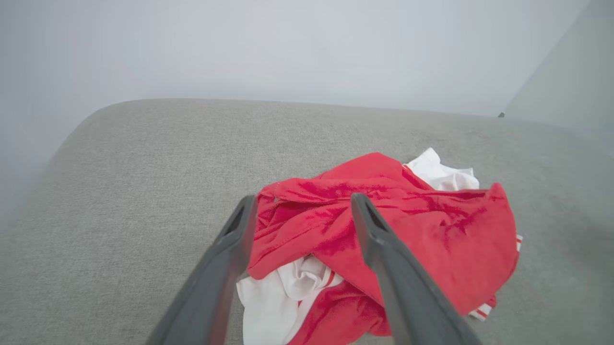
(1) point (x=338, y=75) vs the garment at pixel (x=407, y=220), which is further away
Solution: Point (x=338, y=75)
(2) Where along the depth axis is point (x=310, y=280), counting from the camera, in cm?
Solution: 19 centimetres
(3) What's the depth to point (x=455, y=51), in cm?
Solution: 55 centimetres
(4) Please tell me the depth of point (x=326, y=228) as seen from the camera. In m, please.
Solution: 0.18 metres
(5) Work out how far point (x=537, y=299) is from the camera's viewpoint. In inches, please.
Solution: 9 inches
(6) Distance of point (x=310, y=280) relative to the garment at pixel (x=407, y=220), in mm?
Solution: 92 millimetres
